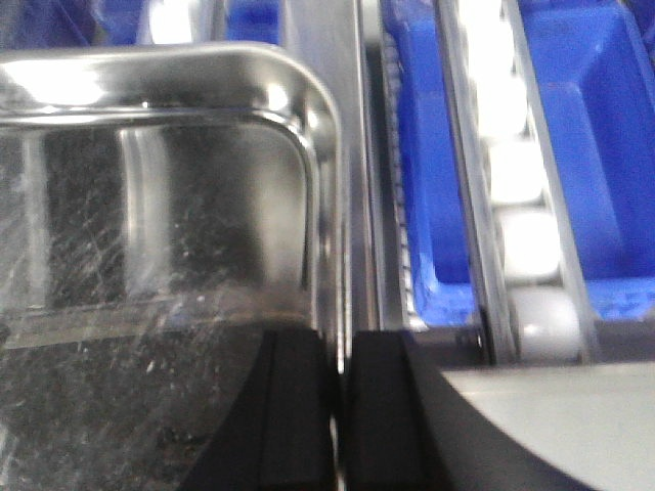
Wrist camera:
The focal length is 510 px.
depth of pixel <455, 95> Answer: 23.8cm.
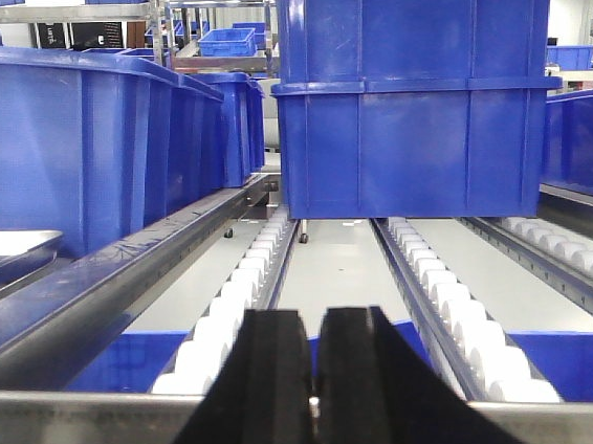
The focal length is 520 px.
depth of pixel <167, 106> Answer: 50.3cm.
